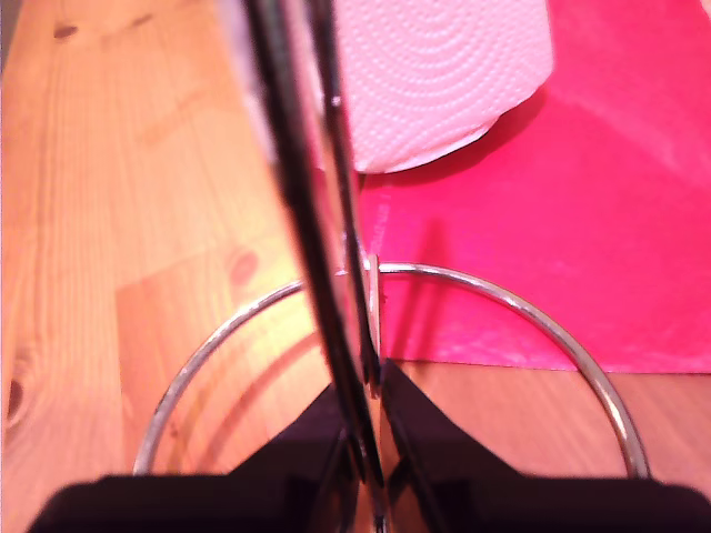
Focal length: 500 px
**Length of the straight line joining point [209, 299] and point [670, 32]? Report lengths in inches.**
9.7

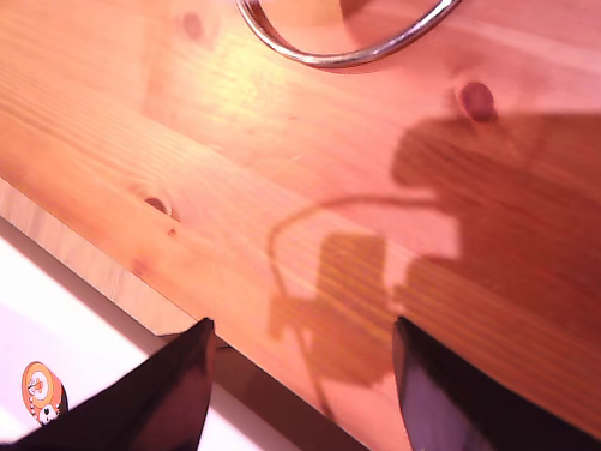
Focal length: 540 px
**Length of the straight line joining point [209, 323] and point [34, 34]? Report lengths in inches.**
12.6

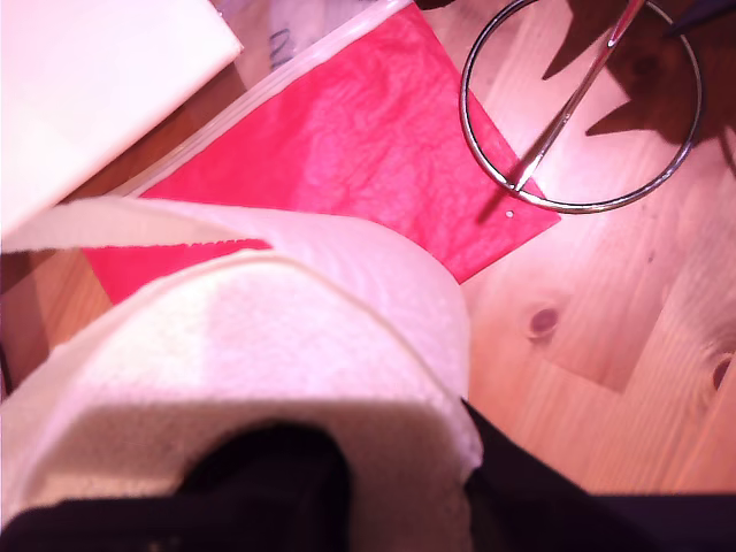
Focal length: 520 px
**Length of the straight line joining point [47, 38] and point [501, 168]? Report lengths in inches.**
9.8

